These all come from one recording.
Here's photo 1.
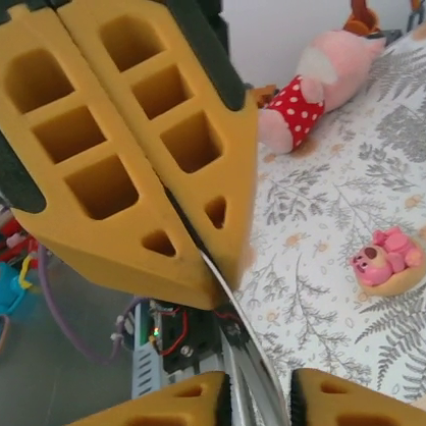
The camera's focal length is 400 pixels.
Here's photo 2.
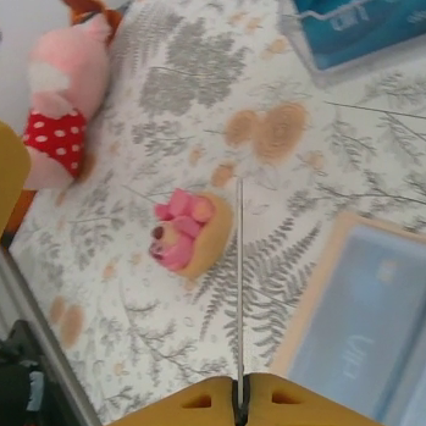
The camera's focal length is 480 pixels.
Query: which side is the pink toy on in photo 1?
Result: Right
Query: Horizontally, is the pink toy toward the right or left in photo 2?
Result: Left
